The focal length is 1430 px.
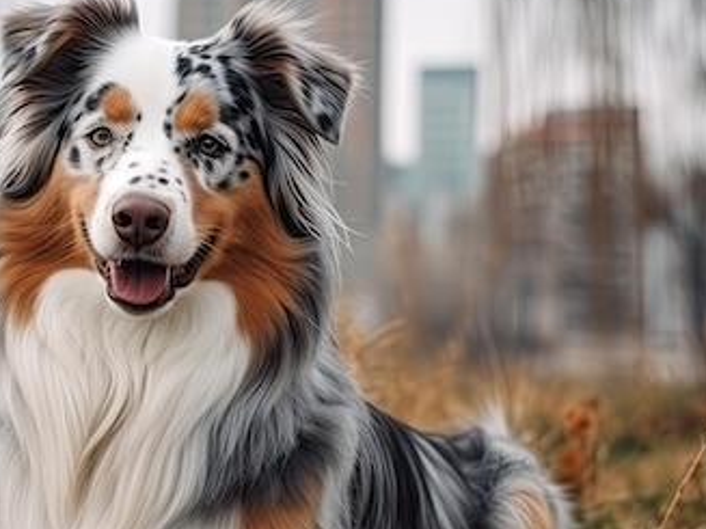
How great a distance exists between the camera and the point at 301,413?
10.0 ft

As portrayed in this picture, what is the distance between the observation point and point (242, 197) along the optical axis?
309cm

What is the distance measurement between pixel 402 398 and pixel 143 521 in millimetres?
3067

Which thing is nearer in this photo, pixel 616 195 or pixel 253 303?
pixel 253 303

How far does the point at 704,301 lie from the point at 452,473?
755 cm

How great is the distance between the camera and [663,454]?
7.47 m

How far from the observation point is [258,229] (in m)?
3.11

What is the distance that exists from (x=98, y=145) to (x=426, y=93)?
11.3 m

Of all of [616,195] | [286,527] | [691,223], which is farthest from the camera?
[691,223]

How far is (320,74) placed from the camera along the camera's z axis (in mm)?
3366

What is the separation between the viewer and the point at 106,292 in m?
2.97

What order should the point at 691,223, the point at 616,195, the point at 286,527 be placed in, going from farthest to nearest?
the point at 691,223 > the point at 616,195 > the point at 286,527

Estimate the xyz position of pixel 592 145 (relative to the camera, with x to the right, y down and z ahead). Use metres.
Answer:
(1.78, -0.88, 10.78)

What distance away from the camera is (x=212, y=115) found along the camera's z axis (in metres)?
3.05

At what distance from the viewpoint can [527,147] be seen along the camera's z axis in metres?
10.8

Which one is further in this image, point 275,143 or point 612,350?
point 612,350

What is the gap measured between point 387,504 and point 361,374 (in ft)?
6.00

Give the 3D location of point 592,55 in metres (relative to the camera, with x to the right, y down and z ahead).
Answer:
(1.75, -1.53, 10.61)

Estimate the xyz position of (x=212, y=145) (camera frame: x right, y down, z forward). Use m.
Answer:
(-0.30, -0.25, 3.05)

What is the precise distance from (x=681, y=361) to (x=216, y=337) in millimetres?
8685

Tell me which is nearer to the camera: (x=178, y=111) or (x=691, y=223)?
(x=178, y=111)

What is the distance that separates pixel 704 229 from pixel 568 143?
2.96 metres

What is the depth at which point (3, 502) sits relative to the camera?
2987 mm
